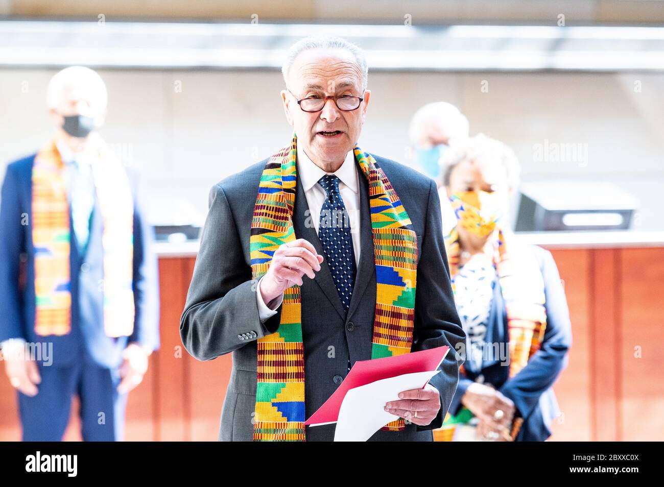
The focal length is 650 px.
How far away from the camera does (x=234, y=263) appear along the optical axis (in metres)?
1.68

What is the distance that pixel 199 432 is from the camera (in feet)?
11.6

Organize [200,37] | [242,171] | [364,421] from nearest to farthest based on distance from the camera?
[364,421]
[242,171]
[200,37]

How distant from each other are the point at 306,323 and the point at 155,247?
2.09 metres

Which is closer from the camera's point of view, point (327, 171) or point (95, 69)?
point (327, 171)

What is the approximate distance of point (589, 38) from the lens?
4465 mm

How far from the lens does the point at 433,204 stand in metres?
1.82

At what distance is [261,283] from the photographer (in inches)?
60.6

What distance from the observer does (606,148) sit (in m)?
5.05

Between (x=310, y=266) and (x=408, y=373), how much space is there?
0.34m

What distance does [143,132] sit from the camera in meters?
4.78

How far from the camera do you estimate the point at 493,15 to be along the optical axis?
4414mm

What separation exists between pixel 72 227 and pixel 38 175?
12.5 inches

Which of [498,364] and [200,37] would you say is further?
[200,37]

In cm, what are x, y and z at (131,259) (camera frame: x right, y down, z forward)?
(-104, 8, 335)

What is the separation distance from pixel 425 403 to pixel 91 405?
7.46 feet

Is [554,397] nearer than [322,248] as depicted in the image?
No

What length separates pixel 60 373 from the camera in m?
3.28

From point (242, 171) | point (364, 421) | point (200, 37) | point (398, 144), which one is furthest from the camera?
point (398, 144)

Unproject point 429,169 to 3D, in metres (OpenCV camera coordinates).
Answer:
(0.54, -0.41, 3.59)

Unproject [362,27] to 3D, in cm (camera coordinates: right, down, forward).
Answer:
(20, -140, 418)

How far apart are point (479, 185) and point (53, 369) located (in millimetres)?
2367
